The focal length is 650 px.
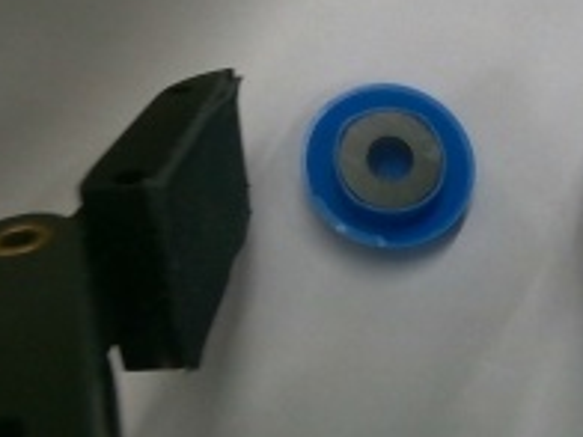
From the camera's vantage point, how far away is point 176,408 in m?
0.103

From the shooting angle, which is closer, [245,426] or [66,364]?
[66,364]

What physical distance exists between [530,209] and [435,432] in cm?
4.2

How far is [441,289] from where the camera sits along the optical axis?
10.8 centimetres

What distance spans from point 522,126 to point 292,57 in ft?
0.149

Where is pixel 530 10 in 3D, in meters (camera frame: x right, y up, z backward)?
(0.049, 0.043, -0.126)

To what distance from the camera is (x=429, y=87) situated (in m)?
0.120

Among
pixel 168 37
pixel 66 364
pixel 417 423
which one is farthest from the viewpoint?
pixel 168 37

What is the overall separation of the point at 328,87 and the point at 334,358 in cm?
4.9

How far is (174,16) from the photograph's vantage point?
125 millimetres

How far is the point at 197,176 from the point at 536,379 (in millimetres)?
65

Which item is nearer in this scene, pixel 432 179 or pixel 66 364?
pixel 66 364

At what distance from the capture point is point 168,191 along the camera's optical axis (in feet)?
0.237

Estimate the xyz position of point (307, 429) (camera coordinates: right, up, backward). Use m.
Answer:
(0.003, -0.032, -0.102)

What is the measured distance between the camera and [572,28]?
0.124m

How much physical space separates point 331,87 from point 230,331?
48mm

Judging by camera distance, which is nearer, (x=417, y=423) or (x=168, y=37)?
(x=417, y=423)

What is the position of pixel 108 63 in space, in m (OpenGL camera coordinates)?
(-0.033, 0.028, -0.122)

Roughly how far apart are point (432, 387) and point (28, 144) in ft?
0.261

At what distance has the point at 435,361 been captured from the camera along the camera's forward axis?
105 mm

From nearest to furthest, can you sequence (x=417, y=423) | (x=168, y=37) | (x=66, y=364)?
(x=66, y=364), (x=417, y=423), (x=168, y=37)

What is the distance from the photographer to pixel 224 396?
10.4cm

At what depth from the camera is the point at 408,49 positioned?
0.123 metres
